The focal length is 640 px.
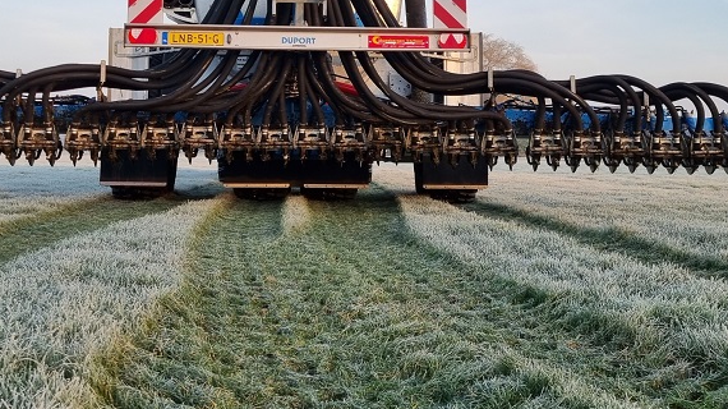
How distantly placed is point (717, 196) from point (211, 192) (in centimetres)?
979

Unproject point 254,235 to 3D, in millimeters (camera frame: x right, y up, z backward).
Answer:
(-1176, -326, -6886)

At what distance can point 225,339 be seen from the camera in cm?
345

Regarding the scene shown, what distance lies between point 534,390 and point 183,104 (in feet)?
18.4

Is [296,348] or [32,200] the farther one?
[32,200]

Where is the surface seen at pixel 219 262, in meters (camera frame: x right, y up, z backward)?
(-1.23, -0.48, -5.43)

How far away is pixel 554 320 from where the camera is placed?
3699 millimetres

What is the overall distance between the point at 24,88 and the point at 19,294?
4425 mm

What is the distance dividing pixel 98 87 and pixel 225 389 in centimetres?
558

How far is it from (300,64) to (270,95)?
1.75ft

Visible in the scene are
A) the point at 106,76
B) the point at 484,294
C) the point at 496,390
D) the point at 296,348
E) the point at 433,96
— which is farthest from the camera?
the point at 433,96

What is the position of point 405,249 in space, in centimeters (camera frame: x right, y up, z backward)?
(39, -42, -616)

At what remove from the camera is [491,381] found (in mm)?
2750

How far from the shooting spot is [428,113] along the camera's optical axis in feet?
24.3

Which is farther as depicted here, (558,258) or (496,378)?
(558,258)

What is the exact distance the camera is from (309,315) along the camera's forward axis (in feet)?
12.9

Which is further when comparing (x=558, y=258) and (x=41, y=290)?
(x=558, y=258)

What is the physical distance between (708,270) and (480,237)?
191 cm

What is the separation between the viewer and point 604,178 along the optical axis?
837 inches

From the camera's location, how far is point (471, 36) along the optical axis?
8.20m

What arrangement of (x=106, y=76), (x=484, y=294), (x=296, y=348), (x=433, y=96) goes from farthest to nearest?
1. (x=433, y=96)
2. (x=106, y=76)
3. (x=484, y=294)
4. (x=296, y=348)

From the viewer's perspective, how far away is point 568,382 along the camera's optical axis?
263 cm

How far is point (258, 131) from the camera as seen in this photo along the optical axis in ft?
23.9
